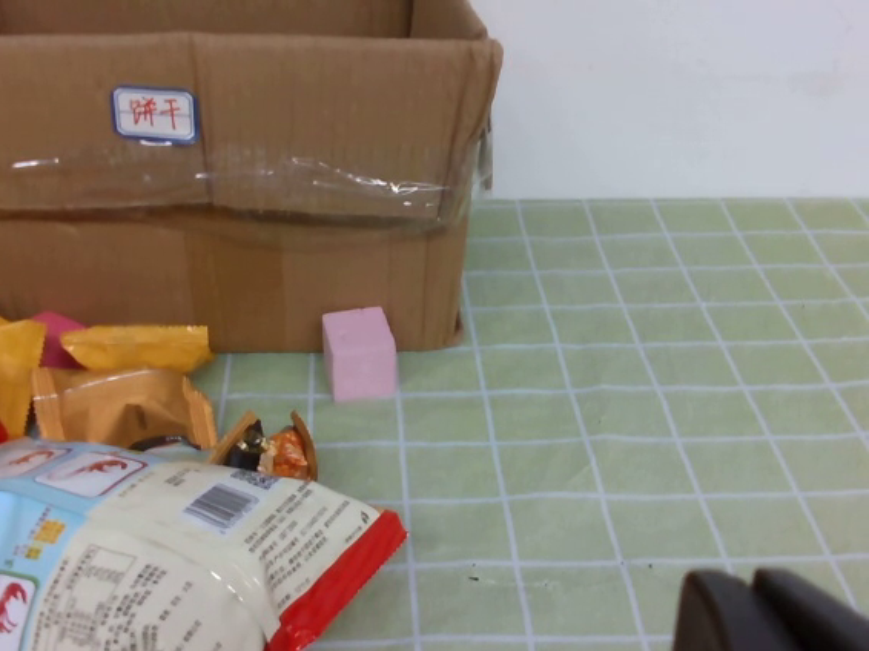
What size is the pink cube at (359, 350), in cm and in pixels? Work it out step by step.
Actual size ≈ 5.0 cm
Edge pixels: (355, 311), (366, 398)
Size in the image = √((366 - 355)² + (398 - 311)²) = 88 px
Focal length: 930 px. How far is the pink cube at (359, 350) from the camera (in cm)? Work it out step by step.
Depth = focal length · actual size / size in the image = 930 · 5.0 / 88 = 52.8 cm
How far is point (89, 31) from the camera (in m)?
0.580
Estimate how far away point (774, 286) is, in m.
0.615
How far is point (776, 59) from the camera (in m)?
0.624
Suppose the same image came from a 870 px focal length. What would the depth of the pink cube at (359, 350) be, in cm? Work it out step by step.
Depth = focal length · actual size / size in the image = 870 · 5.0 / 88 = 49.4 cm
